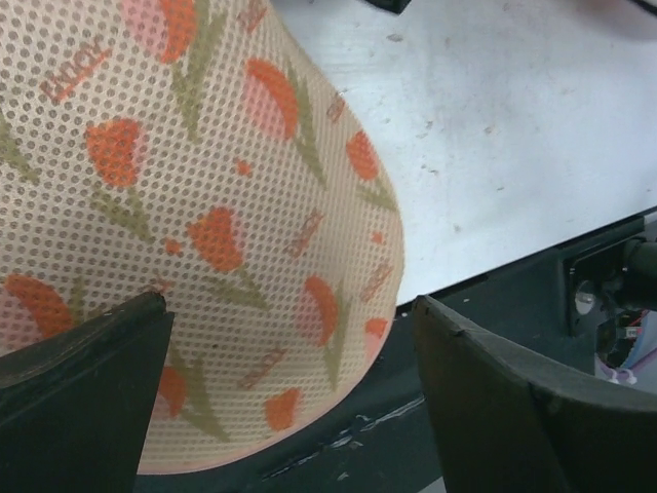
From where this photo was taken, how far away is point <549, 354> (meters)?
0.385 meters.
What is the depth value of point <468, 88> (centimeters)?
29.0 centimeters.
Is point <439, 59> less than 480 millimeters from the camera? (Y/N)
Y.
